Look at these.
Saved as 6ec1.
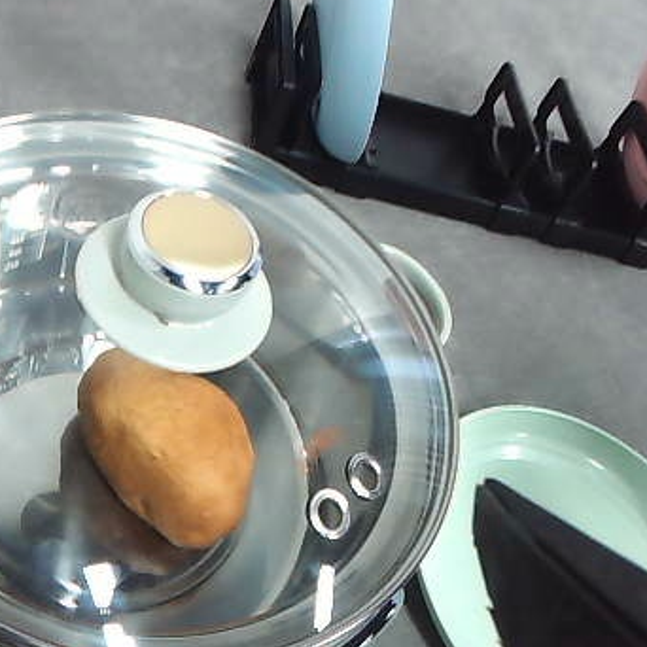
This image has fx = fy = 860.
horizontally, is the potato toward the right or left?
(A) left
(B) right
A
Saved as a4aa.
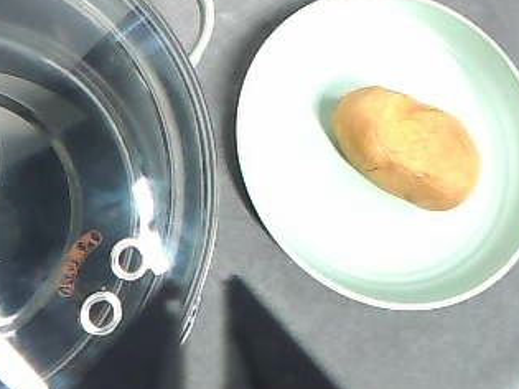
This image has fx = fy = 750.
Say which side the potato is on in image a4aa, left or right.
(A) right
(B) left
A
